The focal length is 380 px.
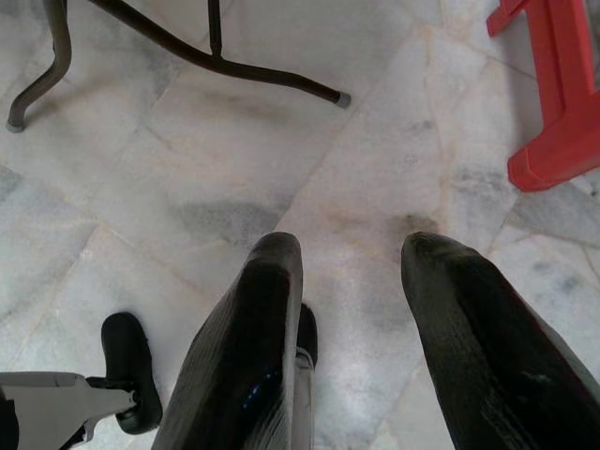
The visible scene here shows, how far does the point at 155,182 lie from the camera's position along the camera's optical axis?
0.684 metres

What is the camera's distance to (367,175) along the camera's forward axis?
663mm

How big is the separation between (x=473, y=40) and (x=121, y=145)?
0.683m

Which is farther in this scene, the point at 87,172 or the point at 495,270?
the point at 87,172

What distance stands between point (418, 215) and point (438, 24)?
0.366 m

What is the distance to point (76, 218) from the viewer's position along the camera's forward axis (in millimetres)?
684

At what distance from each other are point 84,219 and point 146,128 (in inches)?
7.89

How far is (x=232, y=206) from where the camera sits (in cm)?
66.8

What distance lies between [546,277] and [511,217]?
113 mm

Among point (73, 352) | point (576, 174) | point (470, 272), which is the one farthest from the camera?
point (73, 352)

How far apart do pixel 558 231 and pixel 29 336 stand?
0.930m

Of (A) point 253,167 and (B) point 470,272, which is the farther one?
(A) point 253,167

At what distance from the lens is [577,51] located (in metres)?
0.511

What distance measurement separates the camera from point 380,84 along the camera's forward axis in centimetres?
68.9

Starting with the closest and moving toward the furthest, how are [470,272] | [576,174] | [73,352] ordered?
[470,272] < [576,174] < [73,352]

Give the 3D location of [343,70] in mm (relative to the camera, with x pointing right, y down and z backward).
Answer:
(79, -281, -697)

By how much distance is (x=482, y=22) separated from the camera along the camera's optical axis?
0.701m

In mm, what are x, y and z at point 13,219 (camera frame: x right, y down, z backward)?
(-531, -5, -694)

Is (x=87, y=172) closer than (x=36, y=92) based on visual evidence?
No

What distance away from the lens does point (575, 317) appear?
2.028 feet

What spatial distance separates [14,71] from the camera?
2.447 feet

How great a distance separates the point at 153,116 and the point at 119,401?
0.484 metres

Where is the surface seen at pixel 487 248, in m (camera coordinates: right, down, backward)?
(0.316, 0.045, -0.638)
